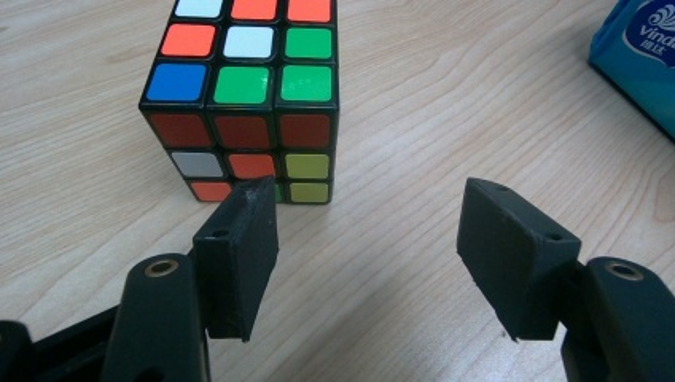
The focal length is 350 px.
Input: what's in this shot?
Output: A scrambled puzzle cube sits on a light wood-grain surface in front of two open black gripper fingers, with part of a blue package at the upper right.
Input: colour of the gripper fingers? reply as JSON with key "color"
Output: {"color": "black"}
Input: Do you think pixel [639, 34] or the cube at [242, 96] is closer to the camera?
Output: The cube at [242, 96].
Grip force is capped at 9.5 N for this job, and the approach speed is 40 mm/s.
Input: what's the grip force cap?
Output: The grip force cap is 9.5 N.
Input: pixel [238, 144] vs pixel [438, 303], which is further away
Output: Pixel [438, 303].
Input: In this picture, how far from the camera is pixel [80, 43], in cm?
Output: Approx. 18.3 cm.
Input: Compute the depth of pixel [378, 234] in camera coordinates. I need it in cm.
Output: Approx. 14.0 cm.
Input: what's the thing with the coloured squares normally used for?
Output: Solving as a puzzle
